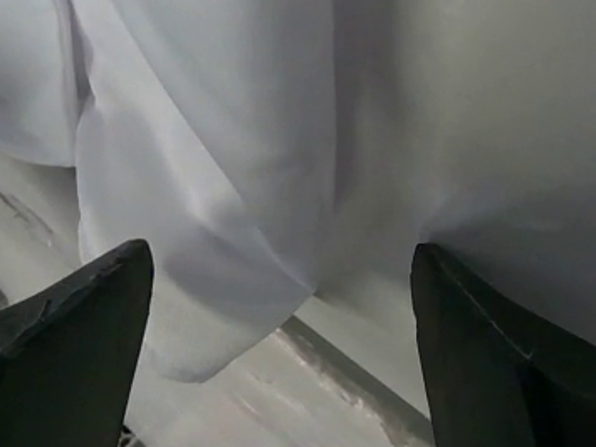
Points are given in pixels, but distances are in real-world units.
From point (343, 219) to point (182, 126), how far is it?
4.5 cm

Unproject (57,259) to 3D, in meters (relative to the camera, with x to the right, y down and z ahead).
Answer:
(-0.159, 0.023, 0.440)

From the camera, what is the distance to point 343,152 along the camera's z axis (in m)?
0.146

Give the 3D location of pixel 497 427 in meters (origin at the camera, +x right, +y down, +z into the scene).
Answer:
(0.025, 0.025, 0.084)

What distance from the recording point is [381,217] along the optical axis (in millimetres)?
151

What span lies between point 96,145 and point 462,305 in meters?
0.116

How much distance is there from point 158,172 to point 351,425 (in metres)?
0.123

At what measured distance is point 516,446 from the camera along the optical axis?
77mm

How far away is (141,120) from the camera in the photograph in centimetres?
16.5

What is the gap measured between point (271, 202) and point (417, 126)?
32mm

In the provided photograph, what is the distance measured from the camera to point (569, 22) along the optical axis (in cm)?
8.9

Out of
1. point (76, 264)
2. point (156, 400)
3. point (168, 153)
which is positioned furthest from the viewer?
point (156, 400)

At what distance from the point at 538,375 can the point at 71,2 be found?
0.465 ft

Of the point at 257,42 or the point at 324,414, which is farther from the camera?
the point at 324,414

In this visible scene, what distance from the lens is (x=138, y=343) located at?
0.461ft

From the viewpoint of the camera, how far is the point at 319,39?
4.38 inches

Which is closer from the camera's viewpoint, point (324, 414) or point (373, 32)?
point (373, 32)

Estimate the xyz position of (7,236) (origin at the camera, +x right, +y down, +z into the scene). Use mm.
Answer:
(-232, 10, 529)

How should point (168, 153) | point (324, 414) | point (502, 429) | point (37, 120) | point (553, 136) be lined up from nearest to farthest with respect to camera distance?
point (502, 429) < point (553, 136) < point (168, 153) < point (37, 120) < point (324, 414)

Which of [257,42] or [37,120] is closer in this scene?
[257,42]

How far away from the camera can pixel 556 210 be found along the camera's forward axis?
0.370 feet

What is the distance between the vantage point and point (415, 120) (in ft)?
0.404
